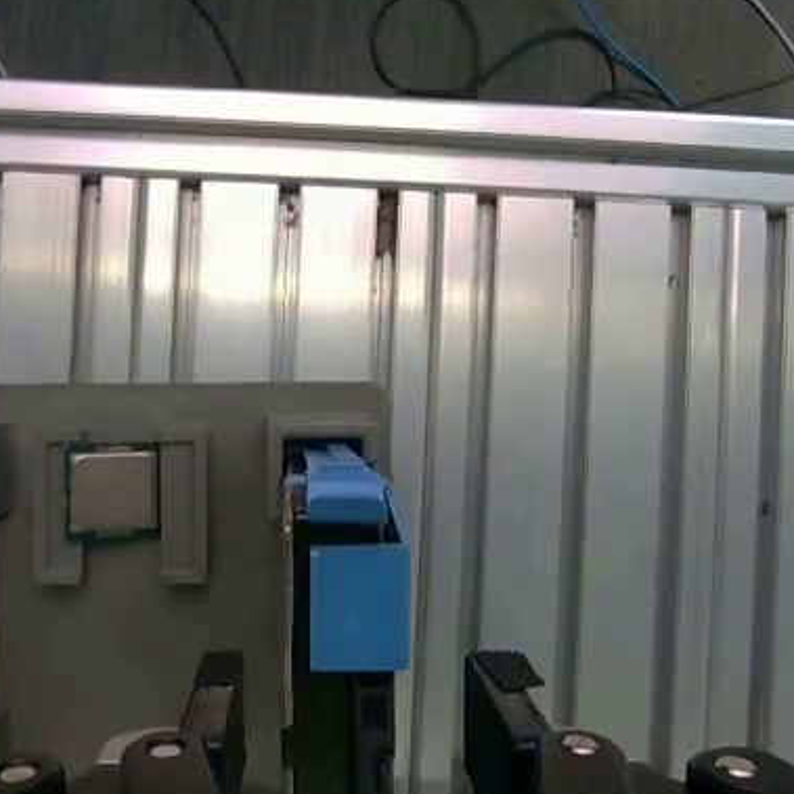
The distance of the square processor chip at x=114, y=489 from the disk at x=342, y=577 is about 6.3 inches.
The true width of the square processor chip at x=114, y=489 is 1.2 inches.
Comparing the disk at x=342, y=577 with the square processor chip at x=114, y=489, the object at greater depth is the square processor chip.
